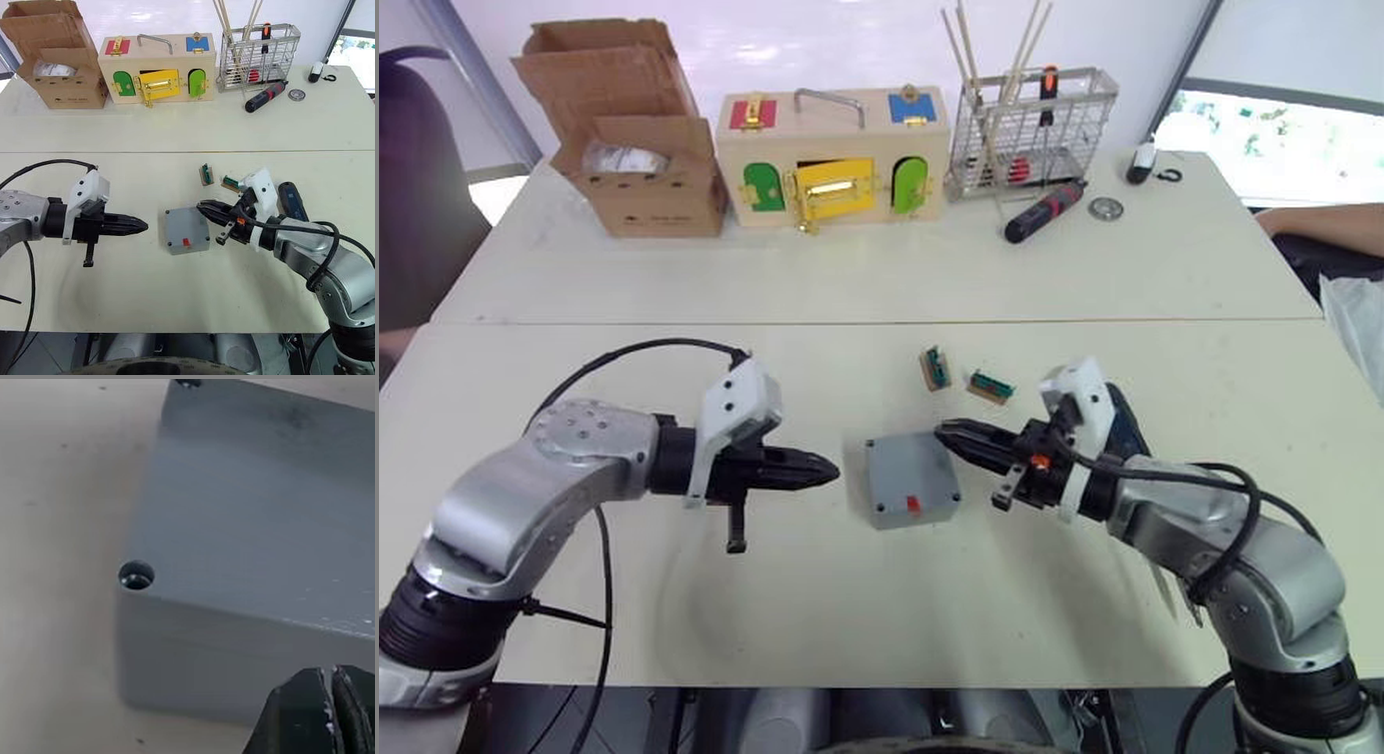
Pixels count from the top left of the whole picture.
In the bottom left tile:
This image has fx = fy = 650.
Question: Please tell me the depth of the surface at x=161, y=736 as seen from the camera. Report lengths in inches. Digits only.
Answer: 7.0

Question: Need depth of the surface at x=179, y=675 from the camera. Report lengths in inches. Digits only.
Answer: 6.4

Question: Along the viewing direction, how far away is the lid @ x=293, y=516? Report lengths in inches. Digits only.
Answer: 6.3

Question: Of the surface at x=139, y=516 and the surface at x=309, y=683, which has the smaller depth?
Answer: surface at x=309, y=683

